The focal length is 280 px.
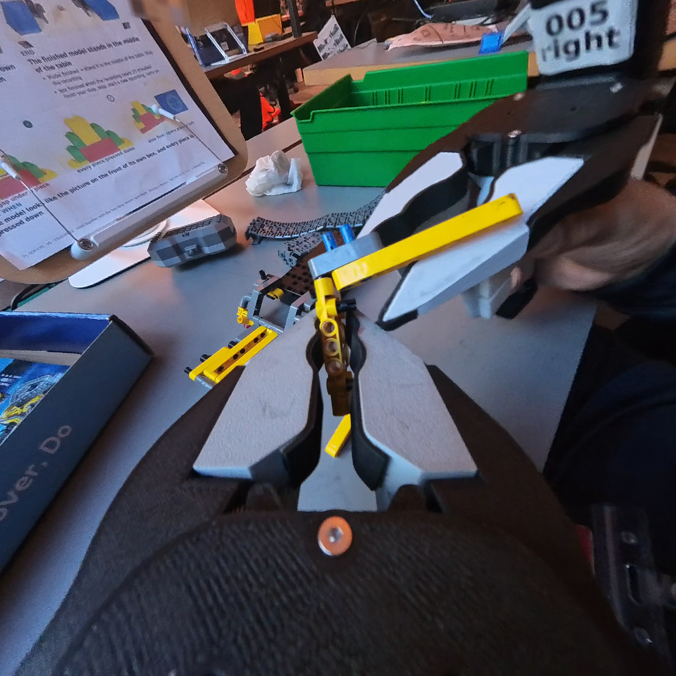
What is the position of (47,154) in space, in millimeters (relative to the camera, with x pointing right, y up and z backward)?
(-292, 184, -285)

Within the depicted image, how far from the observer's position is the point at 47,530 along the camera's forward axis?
0.631 ft

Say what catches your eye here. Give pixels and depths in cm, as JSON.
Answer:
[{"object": "grey table", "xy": [146, 310], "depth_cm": 33.1}, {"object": "short yellow holed beam", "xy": [332, 345], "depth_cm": 11.7}]

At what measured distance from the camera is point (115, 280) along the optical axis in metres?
0.384

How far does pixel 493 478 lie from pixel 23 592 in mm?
278

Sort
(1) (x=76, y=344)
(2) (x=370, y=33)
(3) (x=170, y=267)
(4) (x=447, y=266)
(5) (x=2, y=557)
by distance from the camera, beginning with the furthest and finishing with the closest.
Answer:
1. (2) (x=370, y=33)
2. (3) (x=170, y=267)
3. (1) (x=76, y=344)
4. (5) (x=2, y=557)
5. (4) (x=447, y=266)

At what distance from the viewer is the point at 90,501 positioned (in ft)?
0.658

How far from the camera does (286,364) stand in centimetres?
9.5

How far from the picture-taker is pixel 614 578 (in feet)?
0.482

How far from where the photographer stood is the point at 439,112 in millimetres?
329

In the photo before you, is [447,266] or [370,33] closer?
[447,266]

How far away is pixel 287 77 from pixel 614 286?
17.685 ft

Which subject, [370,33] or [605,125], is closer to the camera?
[605,125]

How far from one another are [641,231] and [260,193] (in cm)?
47.2

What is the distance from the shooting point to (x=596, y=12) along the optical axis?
11.8 cm

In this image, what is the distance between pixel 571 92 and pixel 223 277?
0.334 m

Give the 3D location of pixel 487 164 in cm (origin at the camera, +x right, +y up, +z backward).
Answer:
(8.0, 9.3, -15.2)

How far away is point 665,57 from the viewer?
15.83 inches
